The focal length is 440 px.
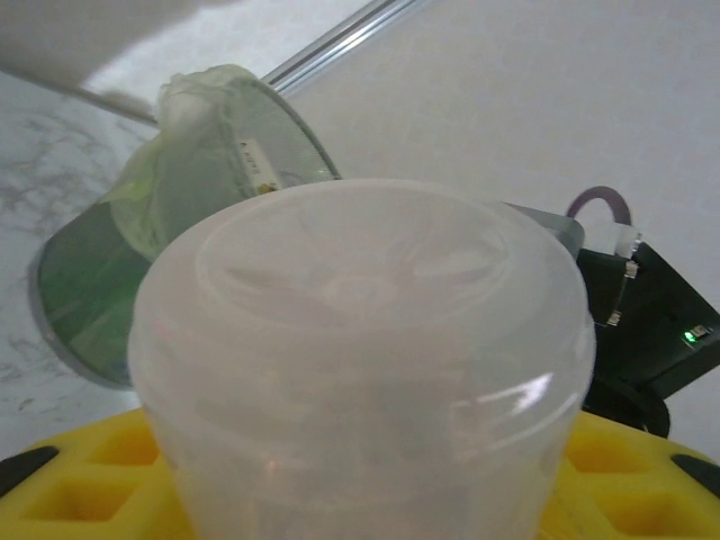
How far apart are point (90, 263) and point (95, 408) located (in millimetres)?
151

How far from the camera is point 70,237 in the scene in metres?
0.444

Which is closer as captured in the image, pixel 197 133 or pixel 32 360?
pixel 197 133

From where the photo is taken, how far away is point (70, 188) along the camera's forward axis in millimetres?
536

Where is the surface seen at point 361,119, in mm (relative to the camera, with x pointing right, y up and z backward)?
(6, 266, -789)

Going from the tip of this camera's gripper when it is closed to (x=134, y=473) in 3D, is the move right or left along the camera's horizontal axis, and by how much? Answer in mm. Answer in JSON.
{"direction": "left", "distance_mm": 32}

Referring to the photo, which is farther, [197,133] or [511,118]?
[511,118]

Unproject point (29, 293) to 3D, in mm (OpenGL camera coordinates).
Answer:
(-331, -25, -439)

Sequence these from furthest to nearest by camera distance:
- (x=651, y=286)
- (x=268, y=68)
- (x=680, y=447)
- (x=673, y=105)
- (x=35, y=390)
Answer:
(x=268, y=68) → (x=673, y=105) → (x=35, y=390) → (x=651, y=286) → (x=680, y=447)

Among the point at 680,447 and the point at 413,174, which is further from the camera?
the point at 413,174

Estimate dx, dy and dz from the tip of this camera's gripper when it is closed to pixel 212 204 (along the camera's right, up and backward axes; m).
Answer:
(-0.115, 0.079, -0.247)

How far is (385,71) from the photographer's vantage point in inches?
30.42

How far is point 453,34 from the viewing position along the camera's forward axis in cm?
73.1

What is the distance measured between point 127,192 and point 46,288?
0.464 feet

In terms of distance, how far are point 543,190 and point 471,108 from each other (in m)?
0.179

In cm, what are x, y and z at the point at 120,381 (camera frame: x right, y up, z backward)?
(-25.0, -12.0, -46.0)

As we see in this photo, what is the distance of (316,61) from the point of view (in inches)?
30.91

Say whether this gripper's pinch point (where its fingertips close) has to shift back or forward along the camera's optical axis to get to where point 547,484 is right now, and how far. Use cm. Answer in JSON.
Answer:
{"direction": "back", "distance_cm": 3.9}

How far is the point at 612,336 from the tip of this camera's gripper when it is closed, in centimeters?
17.8

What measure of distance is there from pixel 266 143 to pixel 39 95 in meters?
0.309

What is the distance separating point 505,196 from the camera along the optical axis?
71.2cm

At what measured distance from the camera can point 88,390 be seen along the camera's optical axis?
447 mm

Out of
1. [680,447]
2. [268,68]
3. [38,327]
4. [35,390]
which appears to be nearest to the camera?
[680,447]

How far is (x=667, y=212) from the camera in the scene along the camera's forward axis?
63.8 cm

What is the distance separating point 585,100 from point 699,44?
0.509 ft

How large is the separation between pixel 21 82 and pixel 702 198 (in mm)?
924

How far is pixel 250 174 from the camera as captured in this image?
13.17 inches
